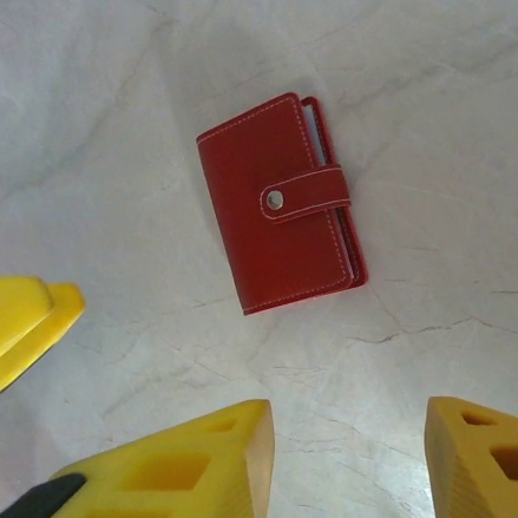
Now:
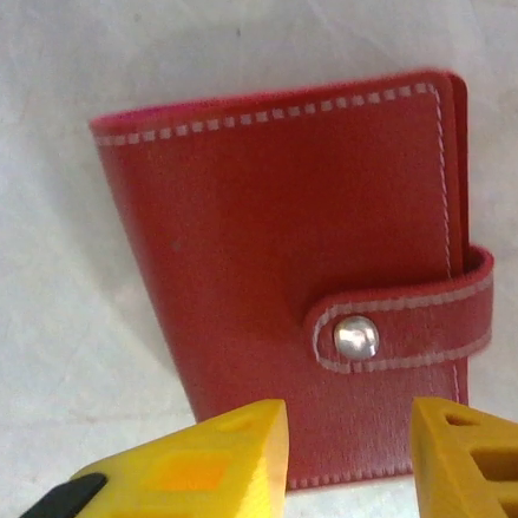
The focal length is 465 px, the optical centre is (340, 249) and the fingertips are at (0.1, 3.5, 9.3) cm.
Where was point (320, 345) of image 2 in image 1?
[262, 206]
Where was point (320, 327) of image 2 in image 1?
[262, 198]
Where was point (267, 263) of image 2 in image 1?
[245, 178]
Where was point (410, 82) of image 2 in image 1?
[283, 97]
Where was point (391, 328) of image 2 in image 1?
[288, 192]
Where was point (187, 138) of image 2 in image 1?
[219, 135]
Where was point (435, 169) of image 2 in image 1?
[297, 126]
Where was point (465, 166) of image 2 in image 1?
[320, 129]
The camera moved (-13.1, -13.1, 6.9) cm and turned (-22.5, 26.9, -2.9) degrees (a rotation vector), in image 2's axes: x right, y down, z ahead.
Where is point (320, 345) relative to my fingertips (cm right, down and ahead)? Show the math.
In image 1: (262, 206)
Lens distortion: small
Corrected for the turn = (262, 206) rotated by (22.5, -26.9, 2.9) degrees = (-32, -51)
Shift in y = -51 - 345 = -396 px
Pixels from centre = -51 - 249 = -300 px
Depth = (focal length * move down - pixels from centre * move ahead) / shift = (465 * (-13.1) - (-300) * 6.9) / (-396) = (-6091.5 - (-2070)) / (-396) = -4021.5 / (-396) = 10.2 cm
Right of the camera = (x - centre x) * depth / focal length = (320 - 340) * 10.2 / 465 = -0.4 cm
Down from the camera = (y - centre y) * depth / focal length = (345 - 249) * 10.2 / 465 = 2.1 cm
Offset = (right, down, depth) - fingertips = (-0.4, 2.1, 10.2) - (0.1, 3.5, 9.3) = (-0.5, -1.4, 0.9) cm
Would the fingertips close on that exact spot? maybe
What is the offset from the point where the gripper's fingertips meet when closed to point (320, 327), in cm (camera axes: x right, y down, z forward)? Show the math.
In image 1: (262, 198)
Lens distortion: small
Corrected for the turn = (262, 198) rotated by (22.5, -26.9, 2.9) degrees = (-34, -64)
Shift in y = -64 - 327 = -391 px
Pixels from centre = -64 - 249 = -313 px
Depth = (focal length * move down - pixels from centre * move ahead) / shift = (465 * (-13.1) - (-313) * 6.9) / (-391) = (-6091.5 - (-2159.7)) / (-391) = -3931.8 / (-391) = 10.1 cm
Right of the camera = (x - centre x) * depth / focal length = (320 - 340) * 10.1 / 465 = -0.4 cm
Down from the camera = (y - centre y) * depth / focal length = (327 - 249) * 10.1 / 465 = 1.7 cm
Offset = (right, down, depth) - fingertips = (-0.4, 1.7, 10.1) - (0.1, 3.5, 9.3) = (-0.5, -1.8, 0.8) cm
Would the fingertips close on that exact spot? no
